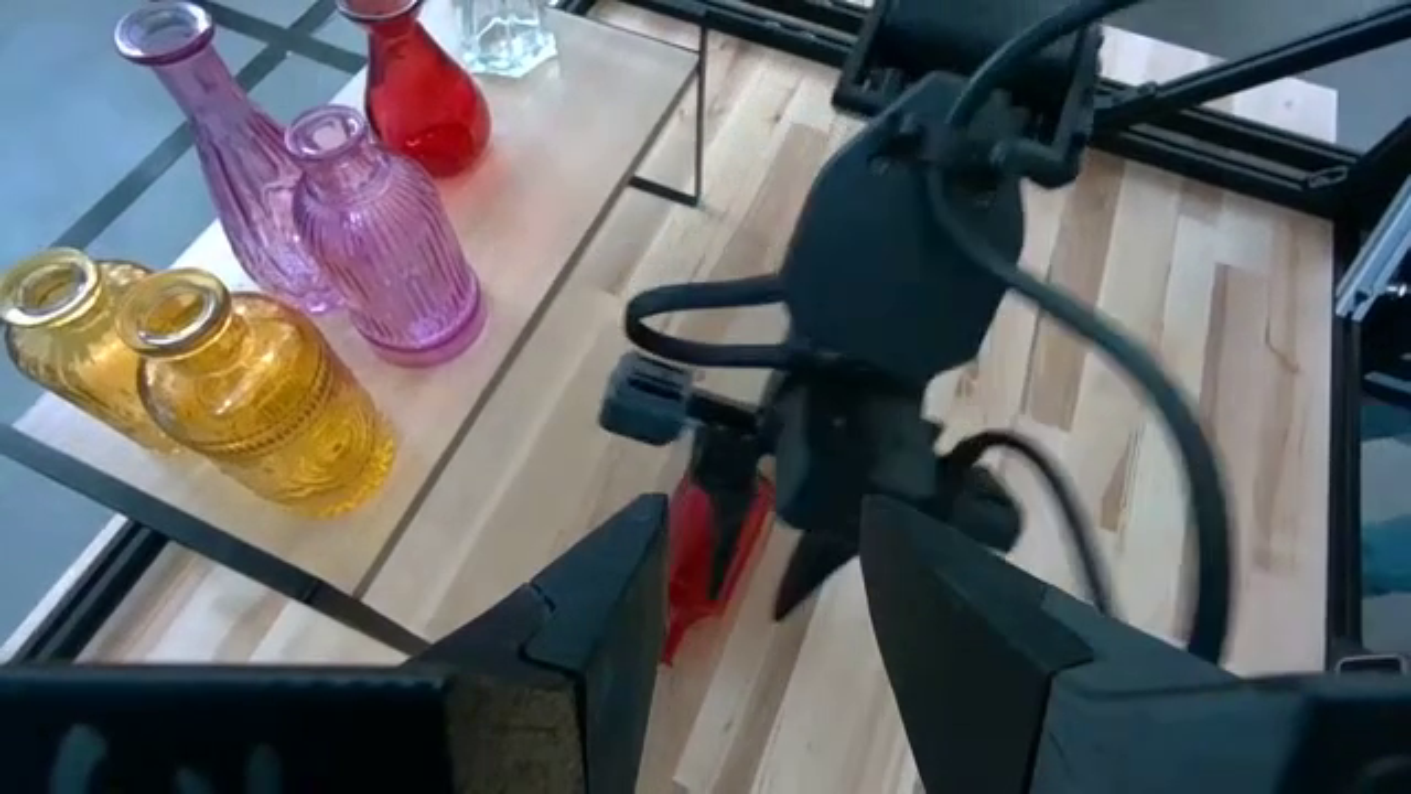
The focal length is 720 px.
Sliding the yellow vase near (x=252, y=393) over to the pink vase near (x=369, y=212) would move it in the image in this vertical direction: up.
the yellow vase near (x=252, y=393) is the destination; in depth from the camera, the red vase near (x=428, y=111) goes closer
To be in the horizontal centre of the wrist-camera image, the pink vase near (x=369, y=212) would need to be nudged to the right.
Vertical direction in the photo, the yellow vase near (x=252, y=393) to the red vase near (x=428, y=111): up.
